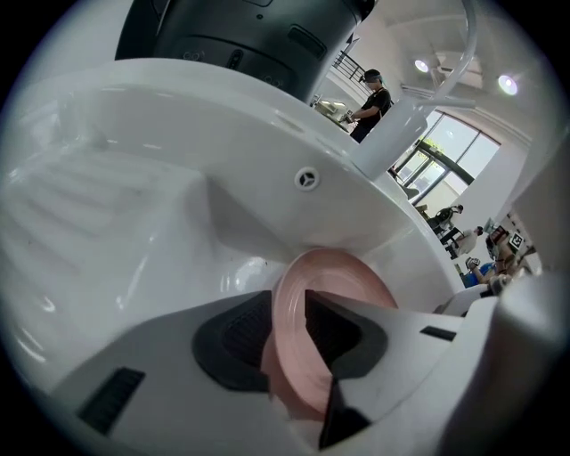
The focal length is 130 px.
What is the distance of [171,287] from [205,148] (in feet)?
0.400

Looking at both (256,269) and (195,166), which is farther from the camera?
(256,269)

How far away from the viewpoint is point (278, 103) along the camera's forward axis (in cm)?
13.8

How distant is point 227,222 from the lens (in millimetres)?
147

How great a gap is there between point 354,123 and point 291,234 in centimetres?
178.7

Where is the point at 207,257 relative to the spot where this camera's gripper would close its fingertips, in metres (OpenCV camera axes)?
(-0.090, -0.019, 0.017)

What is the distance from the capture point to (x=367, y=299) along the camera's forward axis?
0.225 m

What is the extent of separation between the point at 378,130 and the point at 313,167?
0.112m

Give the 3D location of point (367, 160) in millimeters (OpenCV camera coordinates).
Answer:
(108, -86, 153)

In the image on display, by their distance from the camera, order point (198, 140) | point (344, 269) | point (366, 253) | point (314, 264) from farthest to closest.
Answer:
point (366, 253) → point (344, 269) → point (314, 264) → point (198, 140)

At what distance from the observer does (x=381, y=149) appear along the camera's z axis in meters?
0.138

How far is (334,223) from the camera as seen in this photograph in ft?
0.624

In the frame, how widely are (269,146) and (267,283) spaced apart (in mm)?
158

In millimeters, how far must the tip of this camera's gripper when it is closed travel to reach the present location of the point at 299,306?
72

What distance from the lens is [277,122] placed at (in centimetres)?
10.6

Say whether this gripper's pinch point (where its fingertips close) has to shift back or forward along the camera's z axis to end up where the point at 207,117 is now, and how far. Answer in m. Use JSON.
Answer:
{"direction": "back", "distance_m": 0.030}

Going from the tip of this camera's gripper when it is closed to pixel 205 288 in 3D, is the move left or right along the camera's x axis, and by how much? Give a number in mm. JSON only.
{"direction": "left", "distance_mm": 90}

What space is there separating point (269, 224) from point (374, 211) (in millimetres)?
164

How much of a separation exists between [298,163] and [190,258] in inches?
5.33

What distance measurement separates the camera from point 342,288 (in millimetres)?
220

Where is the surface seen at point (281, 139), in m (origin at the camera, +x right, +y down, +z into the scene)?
(-0.004, -0.076, 0.107)

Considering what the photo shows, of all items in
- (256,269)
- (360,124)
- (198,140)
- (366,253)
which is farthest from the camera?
(360,124)

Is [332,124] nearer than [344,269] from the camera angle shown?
Yes

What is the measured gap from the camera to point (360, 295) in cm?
22.7

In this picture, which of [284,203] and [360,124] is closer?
[284,203]

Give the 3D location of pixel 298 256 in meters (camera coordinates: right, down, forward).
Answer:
(0.017, 0.044, 0.182)

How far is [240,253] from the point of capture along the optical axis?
16.5cm
